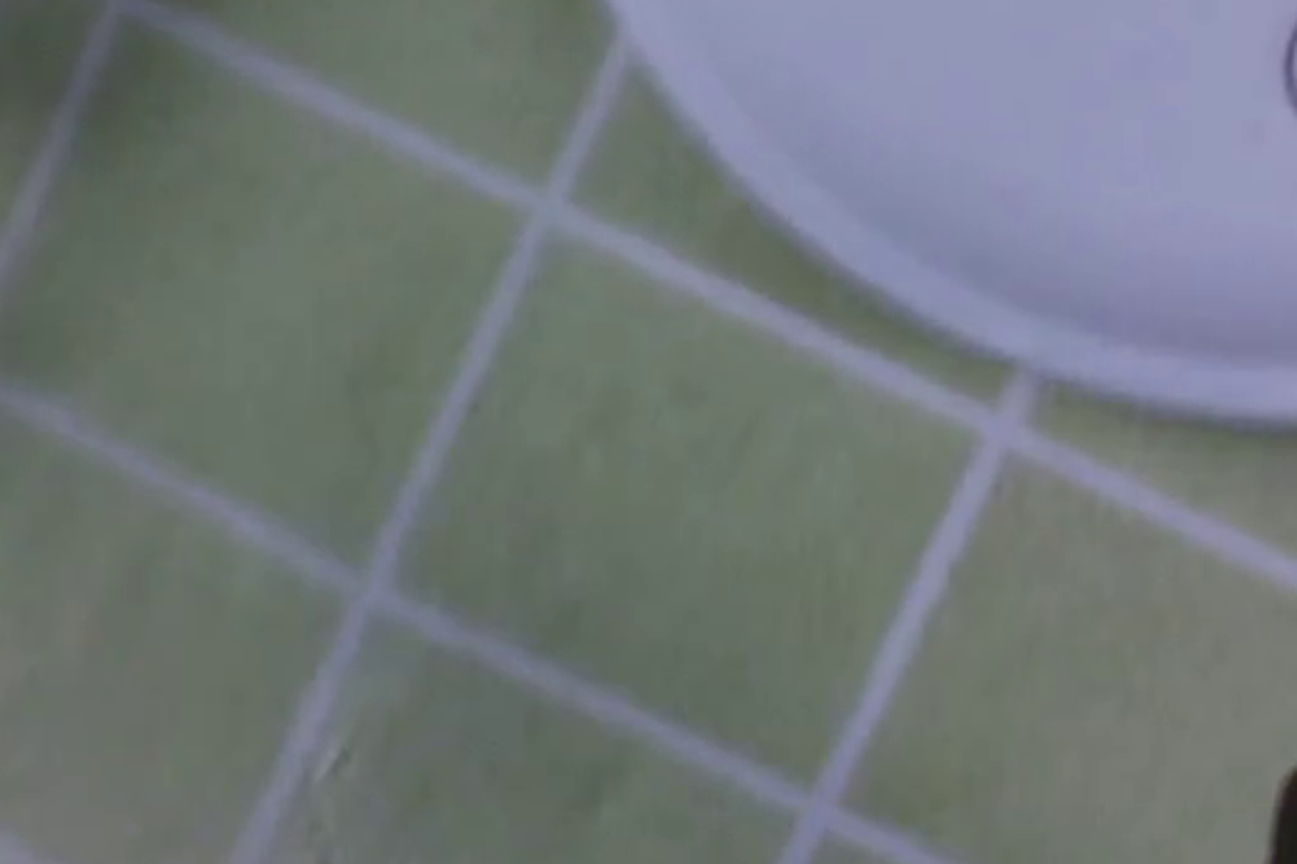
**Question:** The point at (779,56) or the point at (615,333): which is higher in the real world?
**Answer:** the point at (779,56)

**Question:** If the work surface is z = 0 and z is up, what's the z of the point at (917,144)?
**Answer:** around 0.028 metres

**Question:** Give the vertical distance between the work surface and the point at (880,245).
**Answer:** around 0.027 metres

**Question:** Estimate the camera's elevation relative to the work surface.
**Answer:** around 0.217 metres

